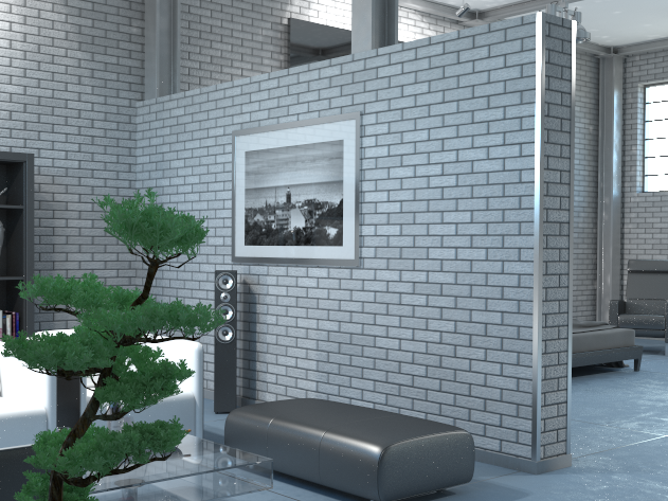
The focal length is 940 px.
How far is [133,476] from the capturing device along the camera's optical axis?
12.5 feet

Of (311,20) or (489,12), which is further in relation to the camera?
(489,12)

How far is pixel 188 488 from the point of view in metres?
4.06

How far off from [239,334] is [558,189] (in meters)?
3.03

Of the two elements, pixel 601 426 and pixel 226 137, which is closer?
pixel 601 426

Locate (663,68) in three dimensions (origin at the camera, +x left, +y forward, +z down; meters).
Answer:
(-4.42, 12.48, -2.45)

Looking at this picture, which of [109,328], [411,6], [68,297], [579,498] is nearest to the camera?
[109,328]

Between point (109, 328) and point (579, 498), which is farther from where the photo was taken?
point (579, 498)

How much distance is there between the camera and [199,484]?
4.13 meters

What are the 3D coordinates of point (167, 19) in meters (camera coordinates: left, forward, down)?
(1.47, 8.44, -2.05)

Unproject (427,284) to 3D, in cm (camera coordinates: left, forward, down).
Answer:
(-57, 568, 21)

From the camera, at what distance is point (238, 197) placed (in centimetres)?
721

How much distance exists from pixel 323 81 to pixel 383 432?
286 centimetres

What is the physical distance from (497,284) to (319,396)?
70.5 inches

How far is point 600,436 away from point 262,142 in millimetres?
3178

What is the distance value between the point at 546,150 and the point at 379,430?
5.85 feet

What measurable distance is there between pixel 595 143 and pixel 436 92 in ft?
26.2

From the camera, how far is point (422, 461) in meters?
4.42

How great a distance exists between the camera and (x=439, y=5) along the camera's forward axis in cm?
1067

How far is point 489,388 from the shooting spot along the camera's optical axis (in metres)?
5.30

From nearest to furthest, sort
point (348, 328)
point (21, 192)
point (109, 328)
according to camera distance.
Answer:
point (109, 328)
point (348, 328)
point (21, 192)

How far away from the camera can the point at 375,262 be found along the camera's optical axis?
604 cm

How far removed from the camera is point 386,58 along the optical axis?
597cm
